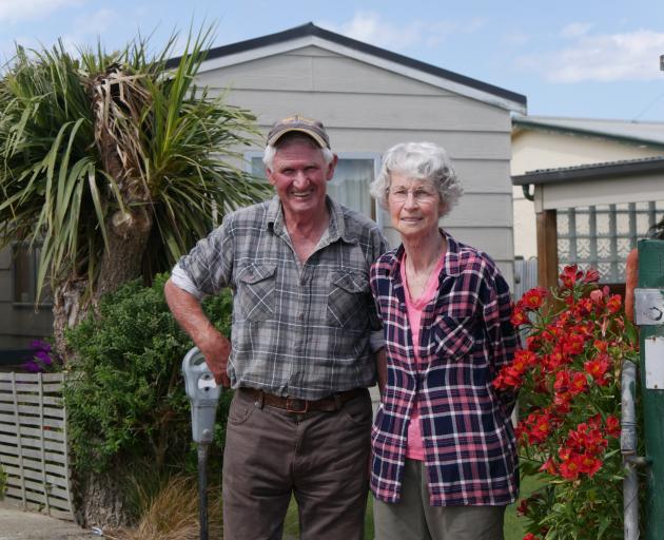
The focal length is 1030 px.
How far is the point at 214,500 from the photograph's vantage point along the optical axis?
18.7 ft

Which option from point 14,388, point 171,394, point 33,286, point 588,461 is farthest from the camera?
point 33,286

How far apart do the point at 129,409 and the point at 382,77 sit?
4246 millimetres

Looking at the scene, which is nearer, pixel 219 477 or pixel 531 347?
pixel 531 347

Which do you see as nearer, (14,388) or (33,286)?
(14,388)

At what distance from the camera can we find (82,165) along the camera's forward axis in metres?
5.88

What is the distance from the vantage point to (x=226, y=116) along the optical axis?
6.52 meters

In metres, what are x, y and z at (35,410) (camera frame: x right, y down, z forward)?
(-1.82, 0.87, 6.36)

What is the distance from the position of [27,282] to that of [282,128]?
842 centimetres

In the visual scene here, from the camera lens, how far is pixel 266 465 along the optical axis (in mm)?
3428

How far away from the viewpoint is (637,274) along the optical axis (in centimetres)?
286

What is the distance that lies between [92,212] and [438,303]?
355cm

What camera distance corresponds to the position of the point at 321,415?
341cm

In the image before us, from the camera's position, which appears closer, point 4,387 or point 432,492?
point 432,492

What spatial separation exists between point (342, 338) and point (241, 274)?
41 centimetres

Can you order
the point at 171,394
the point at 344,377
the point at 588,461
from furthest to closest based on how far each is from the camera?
the point at 171,394 > the point at 344,377 > the point at 588,461

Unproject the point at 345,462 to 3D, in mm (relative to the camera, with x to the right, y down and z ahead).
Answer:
(44, 640, 3439)

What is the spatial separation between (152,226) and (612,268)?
5.57m

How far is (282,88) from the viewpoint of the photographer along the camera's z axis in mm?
8391

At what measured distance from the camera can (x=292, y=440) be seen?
3393mm

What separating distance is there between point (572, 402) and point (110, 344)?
331 cm

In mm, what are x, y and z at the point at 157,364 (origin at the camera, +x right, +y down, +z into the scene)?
(-928, 502, 5500)

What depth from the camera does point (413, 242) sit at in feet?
10.3
